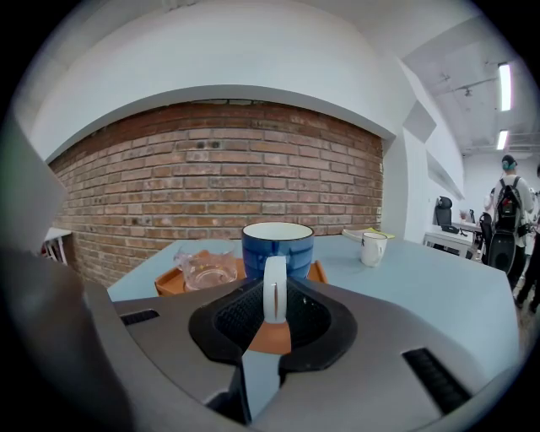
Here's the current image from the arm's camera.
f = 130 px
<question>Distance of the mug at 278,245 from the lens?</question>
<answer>~110 mm.</answer>
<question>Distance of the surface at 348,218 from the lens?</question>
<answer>~694 mm.</answer>
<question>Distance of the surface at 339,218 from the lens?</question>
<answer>~681 mm.</answer>
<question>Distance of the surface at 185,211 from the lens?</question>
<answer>~517 mm.</answer>
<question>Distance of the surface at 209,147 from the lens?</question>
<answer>~504 mm.</answer>
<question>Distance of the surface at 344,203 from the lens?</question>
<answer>~677 mm.</answer>
